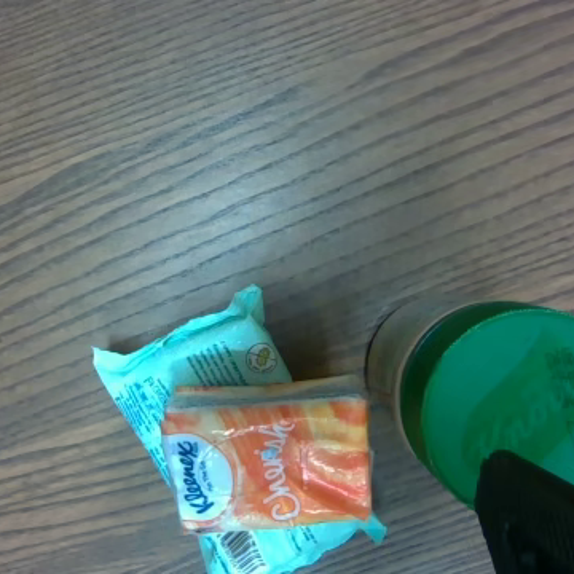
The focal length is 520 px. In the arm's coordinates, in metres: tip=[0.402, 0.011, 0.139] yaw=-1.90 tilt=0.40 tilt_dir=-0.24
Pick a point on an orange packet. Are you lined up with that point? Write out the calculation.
Orange packet: at (263, 444)
Where the gripper would land: (244, 364)
Error right in the image ≈ 0.008 m
Error up in the image ≈ -0.026 m
Image right, in the arm's axes = (cos(yaw), sin(yaw)) = (cos(-1.90), sin(-1.90)) = (-0.323, -0.946)
Image up, in the arm's axes = (-sin(yaw), cos(yaw)) = (0.946, -0.323)
Move = error right × image right + error up × image up = 0.008 × (-0.323, -0.946) + (-0.026) × (0.946, -0.323) = (-0.027, 0.001) m
Goal = tip + move = (0.402, 0.011) + (-0.027, 0.001) = (0.375, 0.012) m
Distance to move = √((-0.027)² + 0.001²) = 0.027 m
Lined up (within 0.02 m)? 0.027 ≥ 0.02, so no
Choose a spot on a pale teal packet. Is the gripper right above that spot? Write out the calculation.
Pale teal packet: at (217, 351)
Where the gripper would land: (244, 364)
Error right in the image ≈ -0.010 m
Error up in the image ≈ 0.005 m
Image right, in the arm's axes = (cos(yaw), sin(yaw)) = (cos(-1.90), sin(-1.90)) = (-0.323, -0.946)
Image up, in the arm's axes = (-sin(yaw), cos(yaw)) = (0.946, -0.323)
Move = error right × image right + error up × image up = -0.010 × (-0.323, -0.946) + 0.005 × (0.946, -0.323) = (0.008, 0.008) m
Goal = tip + move = (0.402, 0.011) + (0.008, 0.008) = (0.410, 0.019) m
Distance to move = √(0.008² + 0.008²) = 0.011 m
Lined up (within 0.02 m)? 0.011 < 0.02, so yes
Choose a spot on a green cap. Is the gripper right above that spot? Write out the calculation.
Green cap: at (533, 388)
Where the gripper would land: (244, 364)
Error right in the image ≈ 0.087 m
Error up in the image ≈ 0.003 m
Image right, in the arm's axes = (cos(yaw), sin(yaw)) = (cos(-1.90), sin(-1.90)) = (-0.323, -0.946)
Image up, in the arm's axes = (-sin(yaw), cos(yaw)) = (0.946, -0.323)
Move = error right × image right + error up × image up = 0.087 × (-0.323, -0.946) + 0.003 × (0.946, -0.323) = (-0.025, -0.083) m
Goal = tip + move = (0.402, 0.011) + (-0.025, -0.083) = (0.377, -0.072) m
Distance to move = √((-0.025)² + (-0.083)²) = 0.087 m
Lined up (within 0.02 m)? 0.087 ≥ 0.02, so no
